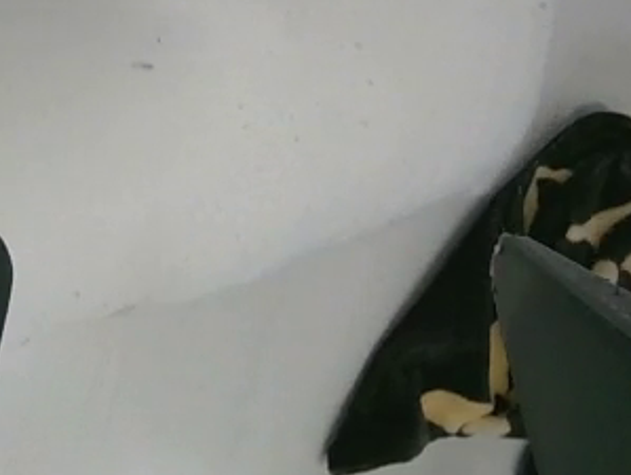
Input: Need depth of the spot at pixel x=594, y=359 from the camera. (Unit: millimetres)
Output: 110
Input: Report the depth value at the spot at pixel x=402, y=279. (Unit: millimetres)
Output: 583
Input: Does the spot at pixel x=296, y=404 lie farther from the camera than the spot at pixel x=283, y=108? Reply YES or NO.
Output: YES.
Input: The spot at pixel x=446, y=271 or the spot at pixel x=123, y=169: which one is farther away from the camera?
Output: spot at pixel x=446, y=271
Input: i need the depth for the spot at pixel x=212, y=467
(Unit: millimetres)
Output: 534
